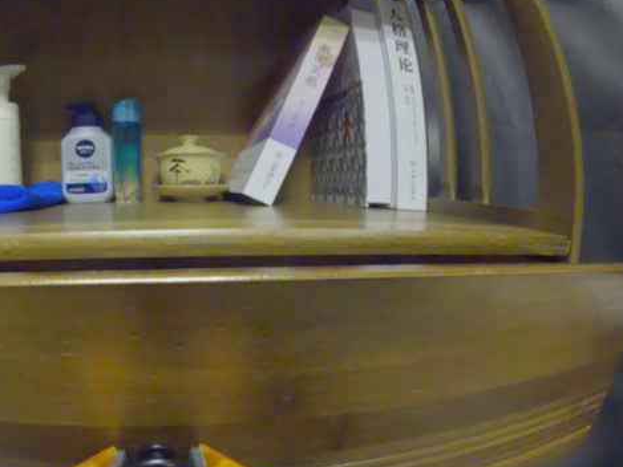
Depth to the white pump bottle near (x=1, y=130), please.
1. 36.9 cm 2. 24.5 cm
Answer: 1.
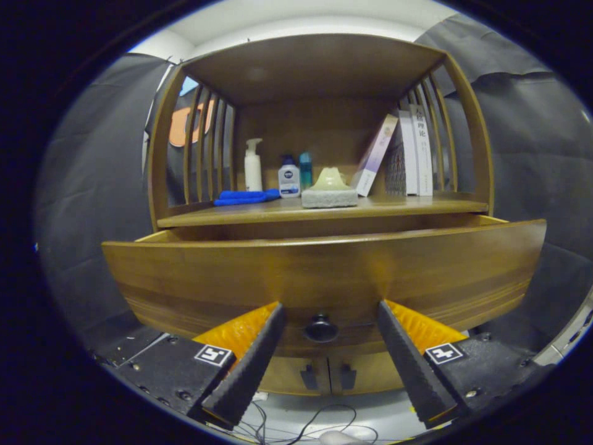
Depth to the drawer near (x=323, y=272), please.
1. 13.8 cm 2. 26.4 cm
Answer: 1.
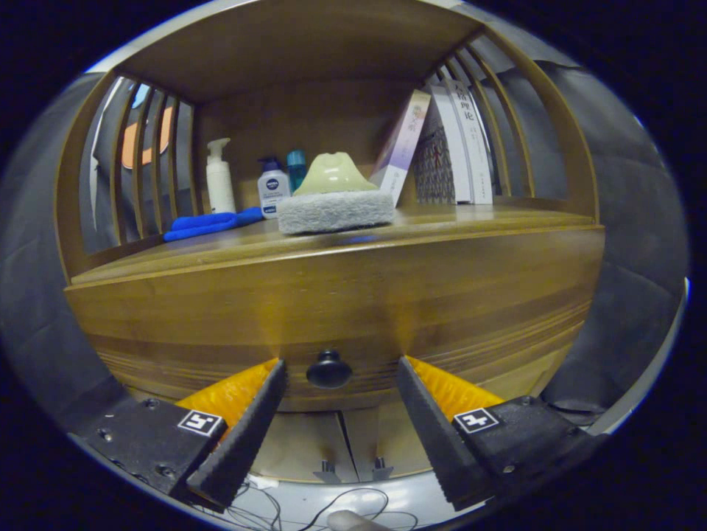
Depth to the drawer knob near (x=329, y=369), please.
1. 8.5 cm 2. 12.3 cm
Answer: 2.
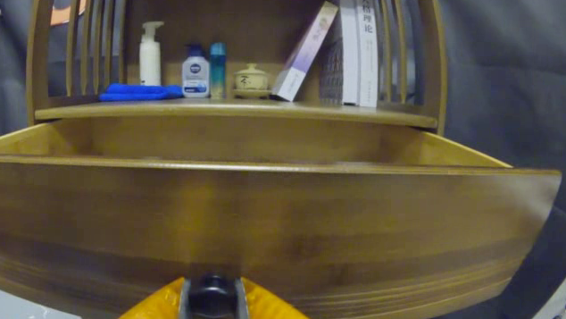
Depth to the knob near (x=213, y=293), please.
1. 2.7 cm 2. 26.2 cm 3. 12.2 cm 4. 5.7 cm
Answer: 3.
